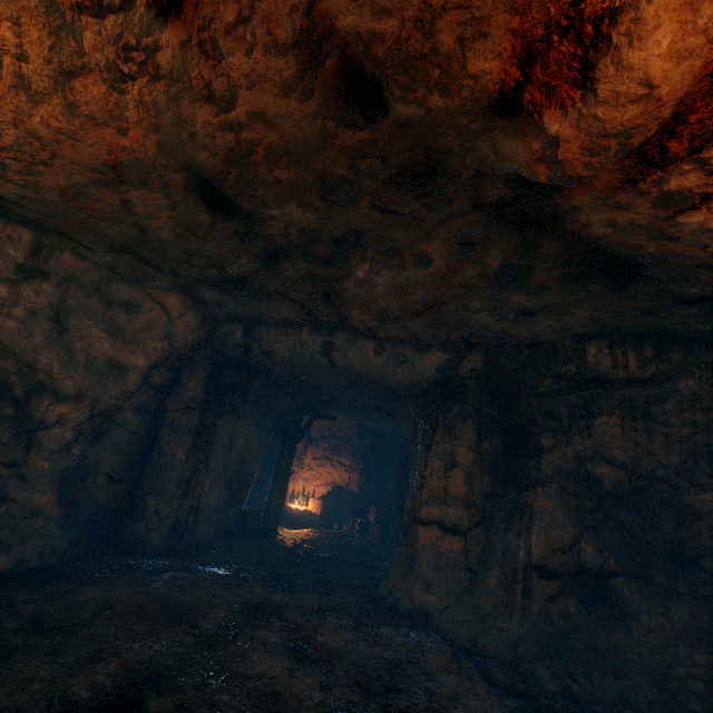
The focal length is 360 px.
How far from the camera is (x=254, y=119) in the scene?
3041 mm

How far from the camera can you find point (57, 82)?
2.85 metres

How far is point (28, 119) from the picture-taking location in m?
3.11

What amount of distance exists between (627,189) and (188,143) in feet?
13.1

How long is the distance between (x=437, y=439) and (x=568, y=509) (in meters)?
2.52

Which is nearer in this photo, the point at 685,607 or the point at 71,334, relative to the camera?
the point at 685,607

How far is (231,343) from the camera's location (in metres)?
8.69

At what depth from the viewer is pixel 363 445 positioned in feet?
54.9

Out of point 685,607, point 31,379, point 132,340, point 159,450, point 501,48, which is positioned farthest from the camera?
point 159,450

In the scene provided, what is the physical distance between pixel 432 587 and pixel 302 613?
2.29 metres

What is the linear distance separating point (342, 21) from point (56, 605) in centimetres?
658

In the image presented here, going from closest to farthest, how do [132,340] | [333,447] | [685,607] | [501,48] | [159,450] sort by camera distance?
1. [501,48]
2. [685,607]
3. [132,340]
4. [159,450]
5. [333,447]

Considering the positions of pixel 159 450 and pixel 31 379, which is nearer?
pixel 31 379

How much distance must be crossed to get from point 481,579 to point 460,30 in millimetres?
7382

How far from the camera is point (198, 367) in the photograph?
855 centimetres

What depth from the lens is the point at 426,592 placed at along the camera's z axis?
632 cm

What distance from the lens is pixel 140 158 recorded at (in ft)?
11.2

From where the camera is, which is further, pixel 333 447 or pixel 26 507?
pixel 333 447

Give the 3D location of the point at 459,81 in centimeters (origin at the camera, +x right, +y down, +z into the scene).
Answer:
(68, -182, 236)

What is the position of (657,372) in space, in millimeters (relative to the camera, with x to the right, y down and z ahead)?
(4778, 256, 5652)

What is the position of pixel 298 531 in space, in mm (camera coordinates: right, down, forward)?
(-2147, 6441, 13086)

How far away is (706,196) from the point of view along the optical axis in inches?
116

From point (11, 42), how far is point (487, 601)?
8726 millimetres
